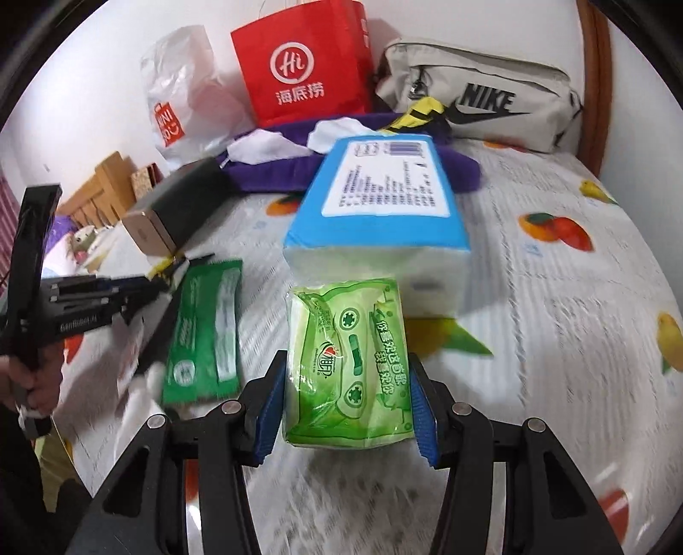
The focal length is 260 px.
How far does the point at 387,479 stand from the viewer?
9.2 cm

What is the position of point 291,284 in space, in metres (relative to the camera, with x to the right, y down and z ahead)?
(-0.039, -0.004, 0.182)

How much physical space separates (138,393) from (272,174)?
0.809 ft

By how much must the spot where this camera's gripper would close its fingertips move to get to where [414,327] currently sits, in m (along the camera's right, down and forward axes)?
(0.037, -0.016, 0.015)

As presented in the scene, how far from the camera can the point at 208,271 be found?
200 mm

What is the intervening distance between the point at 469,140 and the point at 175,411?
0.490 metres

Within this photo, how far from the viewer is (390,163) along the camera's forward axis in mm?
158

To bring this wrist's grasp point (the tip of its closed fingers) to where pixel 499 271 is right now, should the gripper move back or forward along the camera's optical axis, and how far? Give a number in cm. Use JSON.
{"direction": "forward", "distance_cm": 3.2}

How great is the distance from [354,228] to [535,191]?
0.815 ft

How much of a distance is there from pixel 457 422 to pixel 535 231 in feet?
0.645

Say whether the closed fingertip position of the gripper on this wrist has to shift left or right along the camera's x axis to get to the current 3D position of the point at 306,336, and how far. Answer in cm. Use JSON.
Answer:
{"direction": "left", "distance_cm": 1.8}

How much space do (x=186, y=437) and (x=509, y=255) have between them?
0.707 ft

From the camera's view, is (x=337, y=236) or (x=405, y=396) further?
(x=337, y=236)

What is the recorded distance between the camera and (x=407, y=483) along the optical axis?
90 millimetres

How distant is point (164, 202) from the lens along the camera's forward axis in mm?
214

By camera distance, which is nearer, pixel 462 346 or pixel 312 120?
pixel 462 346

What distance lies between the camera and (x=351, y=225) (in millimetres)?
121

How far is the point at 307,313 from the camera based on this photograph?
0.362ft

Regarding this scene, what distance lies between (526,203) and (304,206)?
0.222 meters

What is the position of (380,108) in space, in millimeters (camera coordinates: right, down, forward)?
(62, -338, 400)

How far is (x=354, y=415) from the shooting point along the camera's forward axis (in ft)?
0.304

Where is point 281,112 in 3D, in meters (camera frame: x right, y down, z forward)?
(-0.126, -0.341, 0.410)

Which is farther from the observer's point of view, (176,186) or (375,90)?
(375,90)

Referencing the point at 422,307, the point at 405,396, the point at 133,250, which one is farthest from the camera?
the point at 133,250

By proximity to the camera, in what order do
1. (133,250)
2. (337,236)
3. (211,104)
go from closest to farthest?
(337,236)
(133,250)
(211,104)

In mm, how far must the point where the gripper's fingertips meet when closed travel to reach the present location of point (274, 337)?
52

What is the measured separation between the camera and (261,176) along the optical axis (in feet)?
0.882
